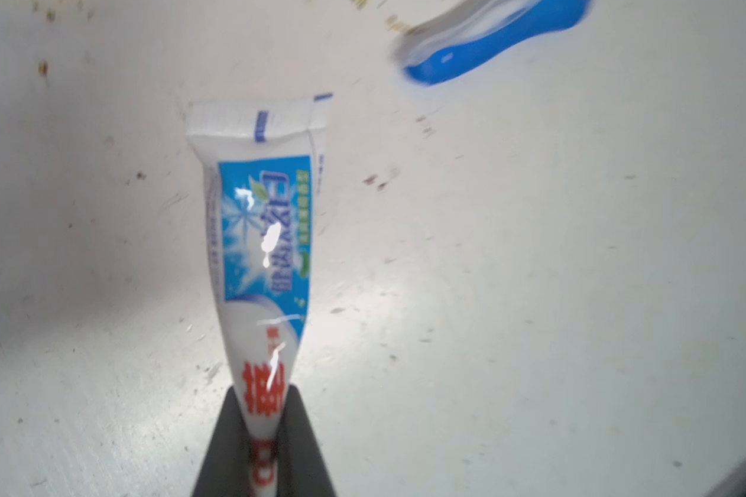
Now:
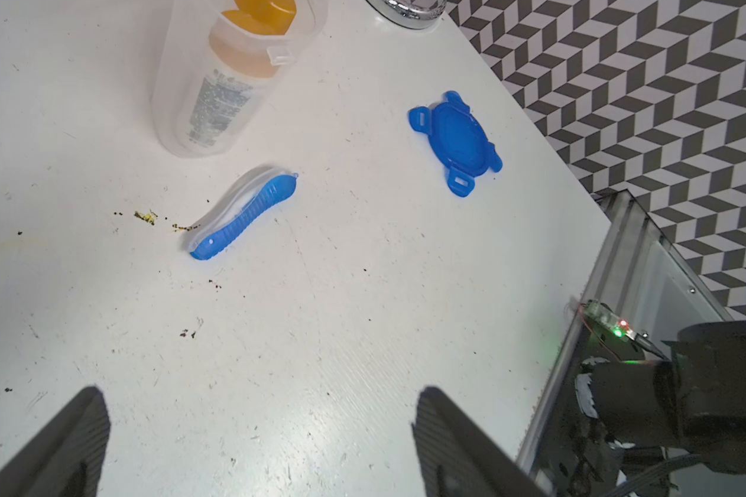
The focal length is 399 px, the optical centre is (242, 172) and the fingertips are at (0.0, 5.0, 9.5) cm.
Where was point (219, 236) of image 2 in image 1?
[459, 55]
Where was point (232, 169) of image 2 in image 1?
out of view
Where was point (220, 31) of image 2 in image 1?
out of view
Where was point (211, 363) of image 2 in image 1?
[395, 231]
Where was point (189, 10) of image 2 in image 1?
out of view
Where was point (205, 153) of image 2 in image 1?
out of view
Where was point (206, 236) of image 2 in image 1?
[439, 48]
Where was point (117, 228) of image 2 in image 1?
out of view
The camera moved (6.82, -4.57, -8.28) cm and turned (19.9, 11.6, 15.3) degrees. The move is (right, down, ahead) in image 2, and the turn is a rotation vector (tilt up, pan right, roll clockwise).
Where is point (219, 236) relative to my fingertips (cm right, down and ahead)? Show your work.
In image 1: (459, 55)
Lens distortion: small
Corrected for the turn = (459, 55) rotated by (-19.9, -11.6, -15.3) degrees = (340, 163)
Disparity in x = 340 − 219 = 121 px
Pixels from centre = 340 − 242 = 98 px
Depth = (focal length × move right − pixels from centre × move ahead) ÷ disparity = (399 × 6.82 − 98 × (-8.28)) ÷ 121 = (2721.18 − (-811.44)) ÷ 121 = 3532.62 ÷ 121 = 29.2 cm
Right of the camera ≈ -1.7 cm
Down from the camera ≈ 4.4 cm
From the fingertips = (right, down, depth) − fingertips = (-1.7, 4.4, 29.2) − (0.0, 5.0, 9.5) = (-1.7, -0.6, 19.7) cm
Would closing now pinch that exact spot? no
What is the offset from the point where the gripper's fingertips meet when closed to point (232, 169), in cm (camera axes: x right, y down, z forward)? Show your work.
In image 1: out of view, so can't triangulate
Estimated depth ≈ 32.5 cm
Right of the camera = (x − centre x) × depth ÷ focal length = (232 − 242) × 32.5 ÷ 399 = -0.8 cm
Down from the camera = (y − centre y) × depth ÷ focal length = (169 − 172) × 32.5 ÷ 399 = -0.2 cm
From the fingertips = (right, down, depth) − fingertips = (-0.8, -0.2, 32.5) − (0.0, 5.0, 9.5) = (-0.8, -5.2, 23.0) cm
Would closing now pinch that exact spot? no
